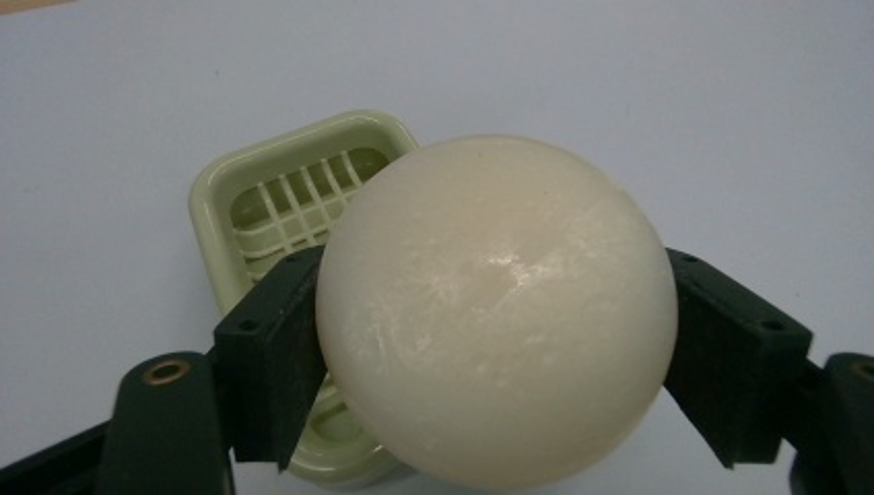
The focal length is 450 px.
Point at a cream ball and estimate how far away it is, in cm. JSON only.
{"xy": [495, 293], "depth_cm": 6.8}
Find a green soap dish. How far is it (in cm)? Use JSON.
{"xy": [275, 190], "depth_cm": 17.7}
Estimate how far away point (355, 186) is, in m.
0.189
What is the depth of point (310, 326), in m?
0.080
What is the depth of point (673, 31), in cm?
26.1
